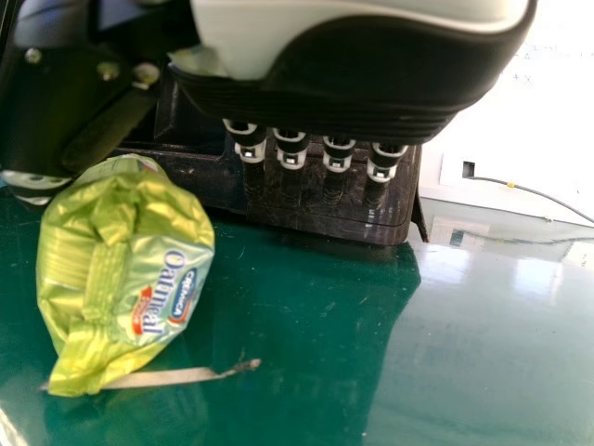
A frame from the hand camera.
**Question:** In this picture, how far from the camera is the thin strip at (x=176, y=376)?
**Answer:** The thin strip at (x=176, y=376) appears at a camera distance of 0.087 m.

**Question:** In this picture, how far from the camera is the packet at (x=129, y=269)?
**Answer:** The packet at (x=129, y=269) appears at a camera distance of 0.082 m.

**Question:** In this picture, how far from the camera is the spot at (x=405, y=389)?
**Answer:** The spot at (x=405, y=389) appears at a camera distance of 0.095 m.

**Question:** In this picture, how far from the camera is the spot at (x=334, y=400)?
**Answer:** The spot at (x=334, y=400) appears at a camera distance of 0.087 m.

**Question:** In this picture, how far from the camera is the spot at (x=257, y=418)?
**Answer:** The spot at (x=257, y=418) appears at a camera distance of 0.077 m.

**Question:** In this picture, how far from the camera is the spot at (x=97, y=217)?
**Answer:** The spot at (x=97, y=217) appears at a camera distance of 0.078 m.

